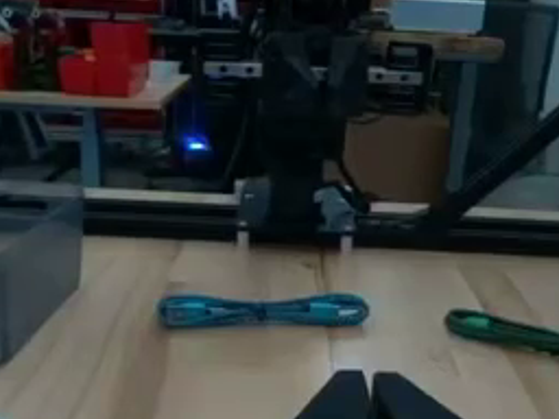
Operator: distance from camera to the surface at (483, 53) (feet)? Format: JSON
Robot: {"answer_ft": 7}
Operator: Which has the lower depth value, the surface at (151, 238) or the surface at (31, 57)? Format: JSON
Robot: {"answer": "surface at (151, 238)"}
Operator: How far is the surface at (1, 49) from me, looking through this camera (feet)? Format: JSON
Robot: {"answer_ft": 7}
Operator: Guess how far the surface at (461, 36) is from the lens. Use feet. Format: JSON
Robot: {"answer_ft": 8}
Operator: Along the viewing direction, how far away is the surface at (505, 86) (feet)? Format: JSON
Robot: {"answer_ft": 9}
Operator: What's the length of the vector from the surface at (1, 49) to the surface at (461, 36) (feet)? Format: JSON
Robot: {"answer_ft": 5}
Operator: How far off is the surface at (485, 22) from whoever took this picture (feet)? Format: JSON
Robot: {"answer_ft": 9}
